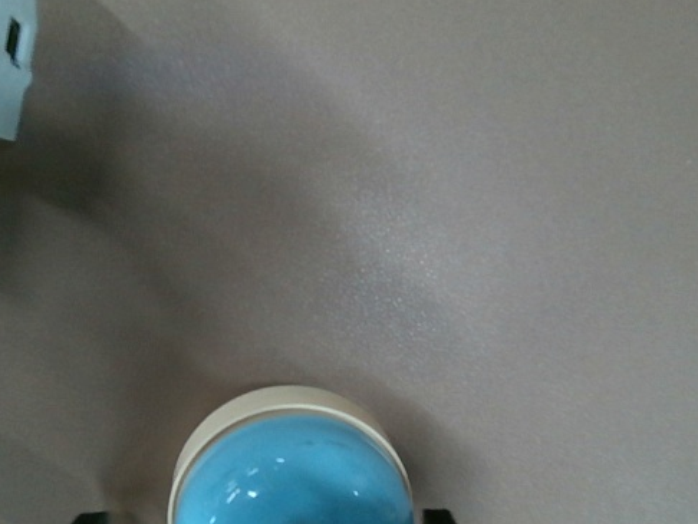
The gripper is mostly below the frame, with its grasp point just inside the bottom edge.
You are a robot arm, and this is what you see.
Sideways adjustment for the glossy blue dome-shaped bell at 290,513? 0.008 meters to the right, approximately.
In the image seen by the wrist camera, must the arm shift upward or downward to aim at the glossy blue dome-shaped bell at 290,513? Move the hand up.
